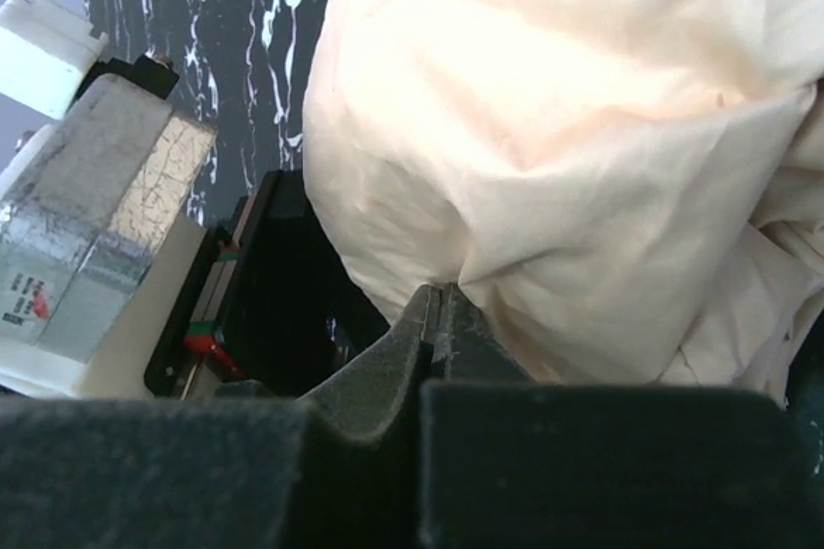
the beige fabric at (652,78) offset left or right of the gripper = right 4cm
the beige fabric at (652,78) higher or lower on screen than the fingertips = higher
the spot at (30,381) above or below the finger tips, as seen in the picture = below
